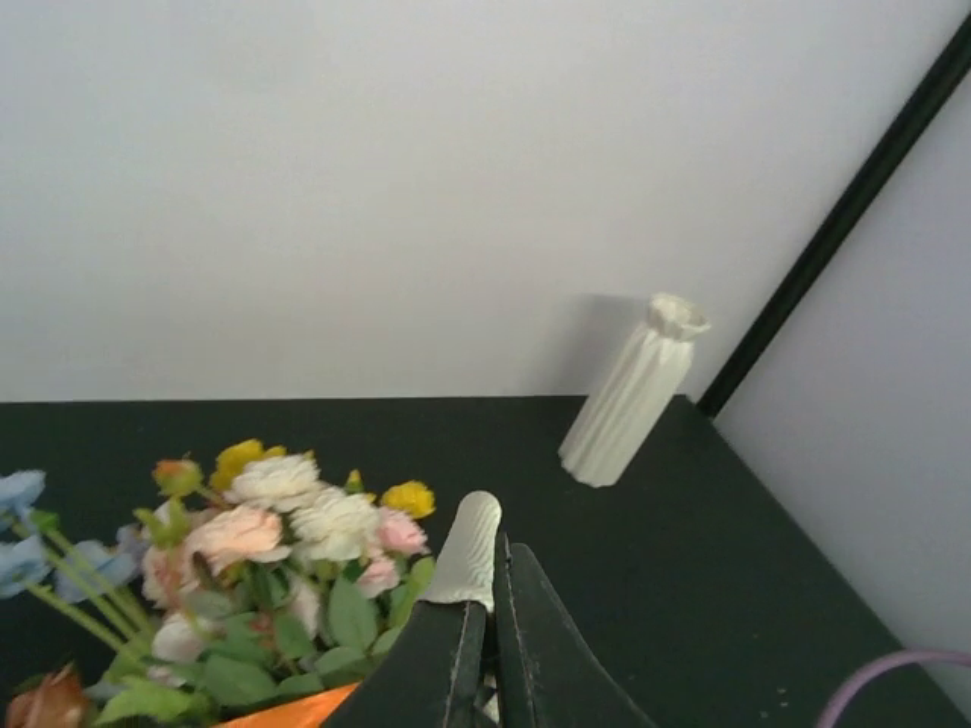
**Question:** Teleop here, how wide is the vase so I can set the jaws? Use centimetres. Roughly is fine.
**Answer:** 8

**Question:** I need the length of the vase. Use centimetres. Roughly is fine.
**Answer:** 25

**Question:** Which would the camera see as farther away: the bouquet or the vase?
**Answer:** vase

**Question:** Straight-line distance, the vase at 625,405 to the bouquet at 284,577? Use centimetres. Roughly is fine.
**Answer:** 40

